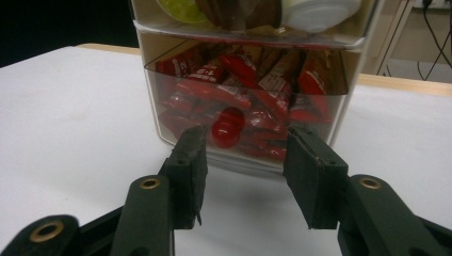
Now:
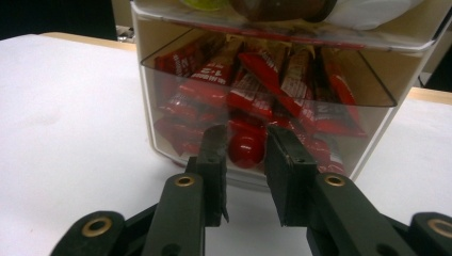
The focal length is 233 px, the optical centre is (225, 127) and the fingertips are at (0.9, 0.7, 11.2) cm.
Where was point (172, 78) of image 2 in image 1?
[171, 78]
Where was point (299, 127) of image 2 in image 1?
[273, 115]
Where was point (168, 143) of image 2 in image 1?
[171, 132]
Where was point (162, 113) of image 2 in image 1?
[165, 107]
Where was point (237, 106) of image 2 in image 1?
[222, 99]
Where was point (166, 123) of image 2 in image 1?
[168, 115]
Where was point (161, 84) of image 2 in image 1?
[162, 84]
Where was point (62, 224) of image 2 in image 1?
[89, 196]
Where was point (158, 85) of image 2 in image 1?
[159, 85]
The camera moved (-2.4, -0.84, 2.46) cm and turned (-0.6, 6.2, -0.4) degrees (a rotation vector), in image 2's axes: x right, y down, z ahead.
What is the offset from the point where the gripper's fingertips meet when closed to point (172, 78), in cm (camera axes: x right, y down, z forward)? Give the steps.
Same point in image 1: (171, 78)
Lens distortion: small
Corrected for the turn = (171, 78) rotated by (0.6, -6.2, 0.4) degrees = (144, 73)
Shift in x = 144 - 172 = -28 px
Pixels from centre = 144 - 225 = -81 px
Depth = (focal length * move right - pixels from centre * move ahead) / shift = (233 * (-2.4) - (-81) * 2.46) / (-28) = (-559.2 - (-199.26)) / (-28) = -359.94 / (-28) = 12.9 cm
Right of the camera = (x - centre x) * depth / focal length = (172 - 225) * 12.9 / 233 = -2.9 cm
Down from the camera = (y - centre y) * depth / focal length = (78 - 127) * 12.9 / 233 = -2.7 cm
From the fingertips = (right, down, depth) - fingertips = (-2.9, -2.7, 12.9) - (0.9, 0.7, 11.2) = (-3.8, -3.4, 1.7) cm
Would closing now pinch that exact spot? no
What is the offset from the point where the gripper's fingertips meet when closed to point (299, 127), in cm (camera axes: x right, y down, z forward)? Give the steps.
Same point in image 1: (273, 115)
Lens distortion: small
Corrected for the turn = (273, 115) rotated by (0.6, -6.2, 0.4) degrees = (247, 113)
Shift in x = 247 - 299 = -52 px
Pixels from centre = 247 - 225 = 22 px
Depth = (focal length * move right - pixels from centre * move ahead) / shift = (233 * (-2.4) - 22 * 2.46) / (-52) = (-559.2 - 54.12) / (-52) = -613.32 / (-52) = 11.8 cm
Right of the camera = (x - centre x) * depth / focal length = (299 - 225) * 11.8 / 233 = 3.7 cm
Down from the camera = (y - centre y) * depth / focal length = (127 - 127) * 11.8 / 233 = 0.0 cm
From the fingertips = (right, down, depth) - fingertips = (3.7, 0.0, 11.8) - (0.9, 0.7, 11.2) = (2.8, -0.7, 0.6) cm
Would closing now pinch that exact spot? maybe
